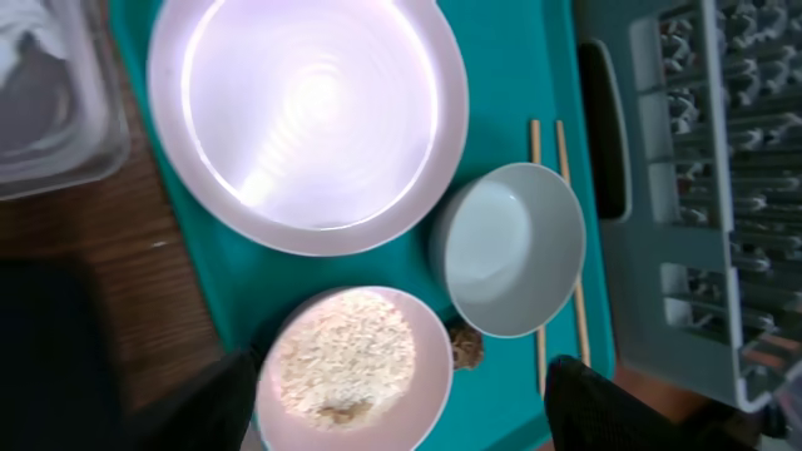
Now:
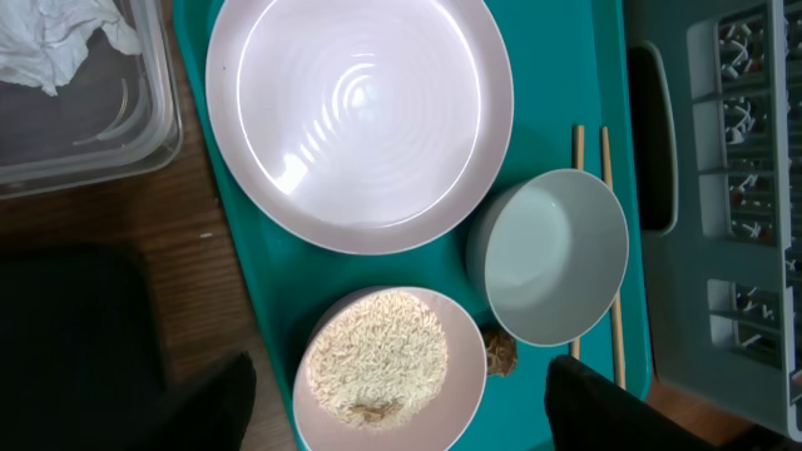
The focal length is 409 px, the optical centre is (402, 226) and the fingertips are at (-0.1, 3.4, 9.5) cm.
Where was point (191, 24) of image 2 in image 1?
[130, 26]
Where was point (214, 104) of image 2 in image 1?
[161, 109]
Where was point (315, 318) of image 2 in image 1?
[277, 323]
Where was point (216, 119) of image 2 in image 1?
[163, 124]
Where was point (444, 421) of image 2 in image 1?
[413, 418]
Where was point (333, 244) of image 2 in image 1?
[293, 248]
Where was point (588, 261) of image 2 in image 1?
[547, 251]
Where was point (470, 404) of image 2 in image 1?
[437, 400]
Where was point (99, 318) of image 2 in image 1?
[44, 337]
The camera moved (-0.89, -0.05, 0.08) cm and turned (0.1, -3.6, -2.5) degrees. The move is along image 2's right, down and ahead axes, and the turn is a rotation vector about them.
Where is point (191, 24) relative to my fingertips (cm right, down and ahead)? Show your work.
Match in image 1: (130, 26)
Lens distortion: small
With the camera's turn undone = (130, 26) rotated by (-0.1, 3.6, 2.5) degrees = (174, 24)
Parallax in x = 174 - 191 = -17 px
Pixels from centre = 174 - 402 = -228 px
Depth = (focal length * move right - pixels from centre * move ahead) / parallax = (409 * (-0.89) - (-228) * 0.08) / (-17) = (-364.01 - (-18.24)) / (-17) = -345.77 / (-17) = 20.3 cm
Right of the camera ~ -10.6 cm
Down from the camera ~ -10.2 cm
From the fingertips = (right, down, depth) - fingertips = (-10.6, -10.2, 20.3) - (-0.1, 3.4, 9.5) = (-10.5, -13.6, 10.8) cm
Would the fingertips close on that exact spot? no
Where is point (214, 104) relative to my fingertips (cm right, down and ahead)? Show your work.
Match in image 1: (161, 109)
Lens distortion: small, but the point shifts too little to triangulate reliably
Depth ~ 20.7 cm
Right of the camera = (x - centre x) * depth / focal length = (214 - 402) * 20.7 / 409 = -9.5 cm
Down from the camera = (y - centre y) * depth / focal length = (104 - 226) * 20.7 / 409 = -6.2 cm
From the fingertips = (right, down, depth) - fingertips = (-9.5, -6.2, 20.7) - (-0.1, 3.4, 9.5) = (-9.4, -9.6, 11.2) cm
Would the fingertips close on that exact spot? no
